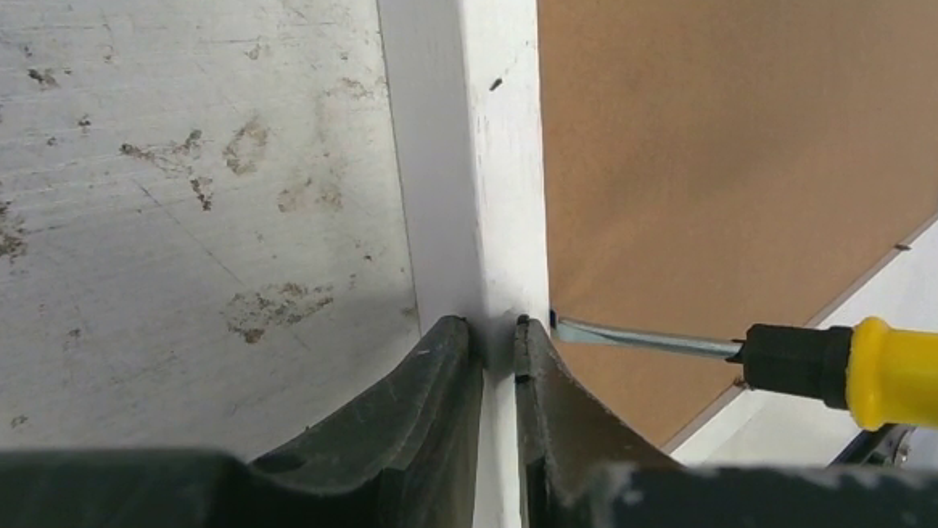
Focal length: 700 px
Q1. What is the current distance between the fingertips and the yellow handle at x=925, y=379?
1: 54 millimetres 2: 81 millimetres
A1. 2

